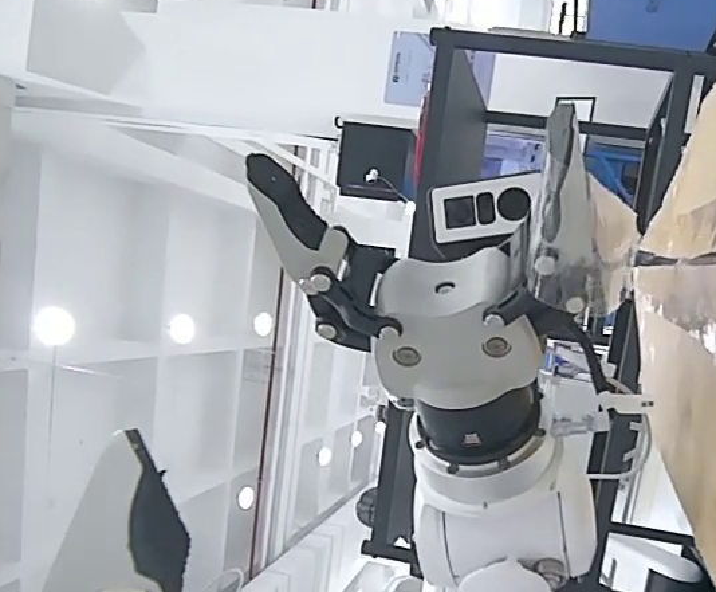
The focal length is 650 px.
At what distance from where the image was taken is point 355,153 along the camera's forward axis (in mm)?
3762

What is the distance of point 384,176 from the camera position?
3.718m

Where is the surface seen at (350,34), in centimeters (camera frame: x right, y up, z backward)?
(-3.5, 140.3, -378.8)

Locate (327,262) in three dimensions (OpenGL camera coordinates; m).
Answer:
(-0.012, 0.011, -0.284)

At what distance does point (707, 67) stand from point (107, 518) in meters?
0.949

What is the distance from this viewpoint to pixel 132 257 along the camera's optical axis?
16.626 ft

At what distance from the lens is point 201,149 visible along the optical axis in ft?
17.430

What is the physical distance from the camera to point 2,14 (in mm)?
3653

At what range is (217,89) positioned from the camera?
4124 mm

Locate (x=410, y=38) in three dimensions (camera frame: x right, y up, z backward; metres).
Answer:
(0.287, 1.365, -3.668)

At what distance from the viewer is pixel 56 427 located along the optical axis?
453.9cm

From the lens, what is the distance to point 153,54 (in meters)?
4.226

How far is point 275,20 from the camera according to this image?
13.046 ft
